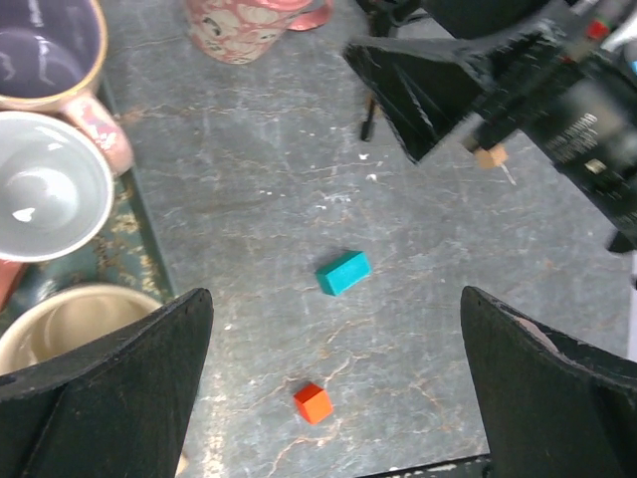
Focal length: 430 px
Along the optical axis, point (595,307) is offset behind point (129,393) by five hundred ninety-two millimetres.
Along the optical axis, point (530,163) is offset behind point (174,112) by two hundred twenty-five millimetres.
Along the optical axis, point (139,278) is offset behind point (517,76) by one hundred ninety-one millimetres.
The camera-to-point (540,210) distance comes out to six hundred sixteen millimetres.
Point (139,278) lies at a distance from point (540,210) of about five hundred forty-four millimetres.
